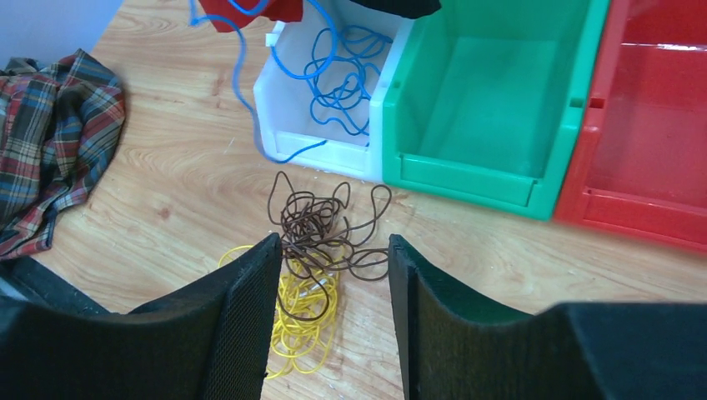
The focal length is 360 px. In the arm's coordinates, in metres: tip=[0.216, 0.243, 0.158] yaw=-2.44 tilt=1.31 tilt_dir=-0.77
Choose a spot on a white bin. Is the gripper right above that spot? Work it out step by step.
White bin: pixel (290, 131)
Going straight down, the gripper lands at: (408, 297)
Gap right in the picture ≈ -0.098 m
Gap up in the picture ≈ 0.155 m
Picture right, in the arm's axes = (cos(yaw), sin(yaw)) = (cos(-2.44), sin(-2.44)) = (-0.764, -0.645)
Picture up, in the arm's axes = (-sin(yaw), cos(yaw)) = (0.645, -0.764)
Move = gap right · picture right + gap up · picture up = -0.098 · (-0.764, -0.645) + 0.155 · (0.645, -0.764) = (0.175, -0.055) m
Target = tip + move = (0.216, 0.243) + (0.175, -0.055) = (0.391, 0.188) m
Length of the move = √(0.175² + (-0.055)²) = 0.183 m
Lined up (within 0.02 m)? 0.183 ≥ 0.02, so no
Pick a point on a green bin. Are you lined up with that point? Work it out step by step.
Green bin: pixel (484, 104)
Going straight down, the gripper lands at: (408, 297)
Gap right in the picture ≈ 0.078 m
Gap up in the picture ≈ 0.157 m
Picture right, in the arm's axes = (cos(yaw), sin(yaw)) = (cos(-2.44), sin(-2.44)) = (-0.764, -0.645)
Picture up, in the arm's axes = (-sin(yaw), cos(yaw)) = (0.645, -0.764)
Move = gap right · picture right + gap up · picture up = 0.078 · (-0.764, -0.645) + 0.157 · (0.645, -0.764) = (0.042, -0.170) m
Target = tip + move = (0.216, 0.243) + (0.042, -0.170) = (0.258, 0.073) m
Length of the move = √(0.042² + (-0.170)²) = 0.175 m
Lined up (within 0.02 m)? 0.175 ≥ 0.02, so no
